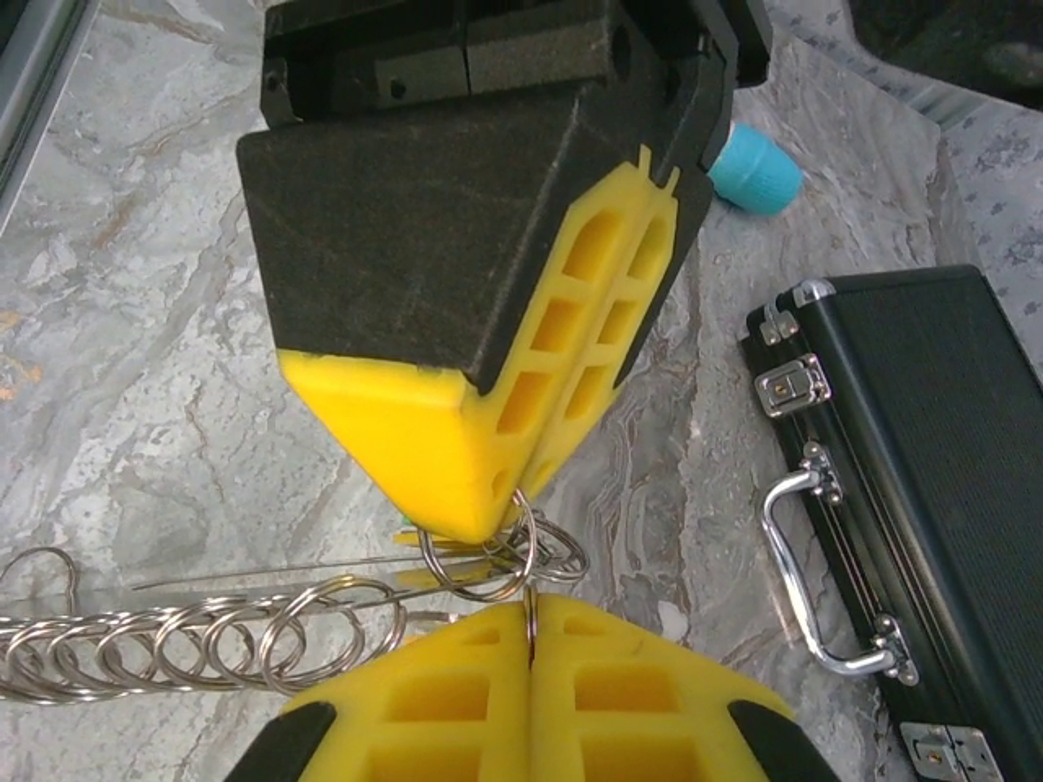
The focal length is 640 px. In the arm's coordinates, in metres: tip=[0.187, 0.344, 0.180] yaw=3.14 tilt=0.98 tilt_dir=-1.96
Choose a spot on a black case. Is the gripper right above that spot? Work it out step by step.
Black case: pixel (900, 370)
Spot straight below the gripper: (306, 668)
Error right in the picture ≈ 0.286 m
Error up in the picture ≈ 0.146 m
Picture right, in the arm's axes = (cos(yaw), sin(yaw)) = (cos(3.14), sin(3.14)) = (-1.000, 0.002)
Picture up, in the arm's axes = (-sin(yaw), cos(yaw)) = (-0.002, -1.000)
Move = error right × picture right + error up × picture up = 0.286 × (-1.000, 0.002) + 0.146 × (-0.002, -1.000) = (-0.286, -0.145) m
Target = tip + move = (0.187, 0.344) + (-0.286, -0.145) = (-0.099, 0.199) m
Length of the move = √((-0.286)² + (-0.145)²) = 0.321 m
Lined up (within 0.02 m)? 0.321 ≥ 0.02, so no
